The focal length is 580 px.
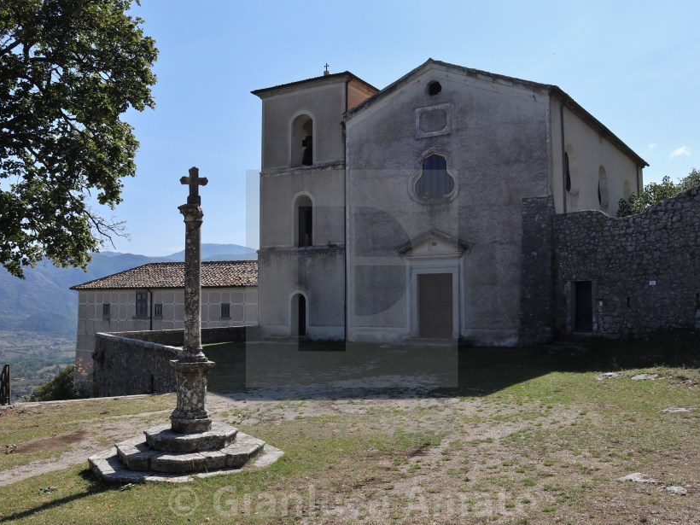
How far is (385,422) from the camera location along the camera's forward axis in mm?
8834

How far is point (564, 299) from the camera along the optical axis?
16597 millimetres

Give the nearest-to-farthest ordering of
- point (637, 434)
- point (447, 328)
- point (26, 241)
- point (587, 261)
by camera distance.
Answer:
point (637, 434)
point (26, 241)
point (587, 261)
point (447, 328)

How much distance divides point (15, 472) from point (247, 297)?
26.1 meters

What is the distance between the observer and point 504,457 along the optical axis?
21.7ft

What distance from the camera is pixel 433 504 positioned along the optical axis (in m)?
5.18

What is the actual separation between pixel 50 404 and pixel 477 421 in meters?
9.34

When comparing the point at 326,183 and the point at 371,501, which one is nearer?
the point at 371,501

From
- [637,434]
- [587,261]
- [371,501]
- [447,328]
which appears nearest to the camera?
[371,501]

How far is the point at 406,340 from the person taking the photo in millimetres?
19257

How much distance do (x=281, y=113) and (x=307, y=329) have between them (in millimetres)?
8941

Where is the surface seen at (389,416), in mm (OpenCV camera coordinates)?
(640, 2471, 9325)

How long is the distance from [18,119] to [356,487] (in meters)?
9.59

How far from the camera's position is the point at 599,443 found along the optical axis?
6885 mm

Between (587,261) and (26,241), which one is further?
(587,261)

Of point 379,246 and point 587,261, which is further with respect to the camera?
point 379,246

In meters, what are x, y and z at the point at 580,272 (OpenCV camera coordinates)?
(6.50, 0.29, 16.30)

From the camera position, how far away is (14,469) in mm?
7391

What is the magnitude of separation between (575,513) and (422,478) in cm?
170

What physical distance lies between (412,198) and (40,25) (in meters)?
11.8

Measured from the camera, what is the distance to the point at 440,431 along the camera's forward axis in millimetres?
8104

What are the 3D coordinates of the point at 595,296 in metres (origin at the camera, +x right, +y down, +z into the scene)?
(6.79, 0.94, 16.00)

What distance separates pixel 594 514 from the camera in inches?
184
